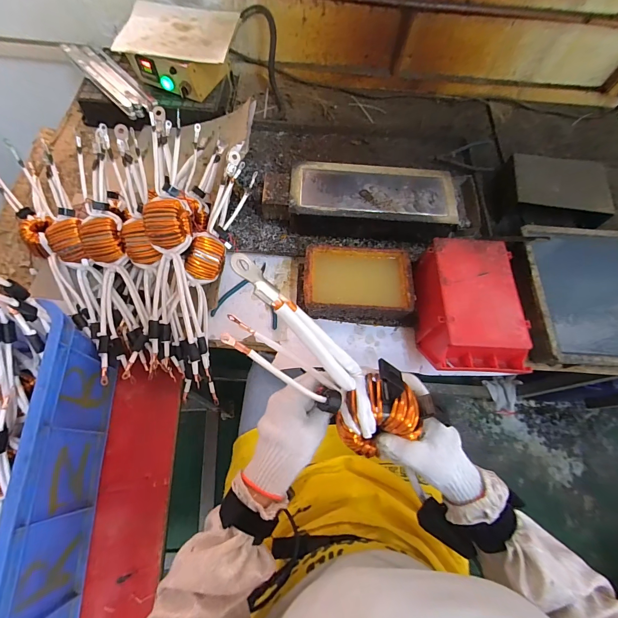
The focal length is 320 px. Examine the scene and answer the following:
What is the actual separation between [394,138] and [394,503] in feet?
2.85

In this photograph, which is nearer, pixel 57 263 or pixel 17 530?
pixel 17 530

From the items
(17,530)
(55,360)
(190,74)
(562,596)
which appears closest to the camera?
(562,596)

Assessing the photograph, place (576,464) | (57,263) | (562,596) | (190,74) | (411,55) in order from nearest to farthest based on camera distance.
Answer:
(562,596)
(57,263)
(190,74)
(411,55)
(576,464)

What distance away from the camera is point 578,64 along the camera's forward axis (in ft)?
3.00

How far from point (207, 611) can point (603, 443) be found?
80.74 inches

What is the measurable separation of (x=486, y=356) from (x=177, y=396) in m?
0.58

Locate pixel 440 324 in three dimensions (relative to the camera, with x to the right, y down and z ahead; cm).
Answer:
(22.2, 2.6, 54.2)

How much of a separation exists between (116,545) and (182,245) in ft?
1.71

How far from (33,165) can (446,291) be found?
934 mm

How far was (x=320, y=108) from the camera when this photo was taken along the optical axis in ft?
3.00

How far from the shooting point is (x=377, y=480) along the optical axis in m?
0.55

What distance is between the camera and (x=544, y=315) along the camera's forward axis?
62.2 cm

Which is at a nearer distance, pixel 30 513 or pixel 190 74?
pixel 30 513

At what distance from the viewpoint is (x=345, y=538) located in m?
0.43

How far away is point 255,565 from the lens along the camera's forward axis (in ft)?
0.98

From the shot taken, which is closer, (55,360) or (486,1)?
(55,360)

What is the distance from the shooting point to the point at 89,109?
0.82m

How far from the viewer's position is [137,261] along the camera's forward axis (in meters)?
0.61

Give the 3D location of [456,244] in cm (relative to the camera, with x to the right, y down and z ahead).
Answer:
(27.5, -12.0, 59.5)

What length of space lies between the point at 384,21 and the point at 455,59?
0.779 ft

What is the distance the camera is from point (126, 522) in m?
0.55

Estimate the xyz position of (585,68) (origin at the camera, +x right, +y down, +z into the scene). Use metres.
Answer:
(0.803, -0.698, 0.929)
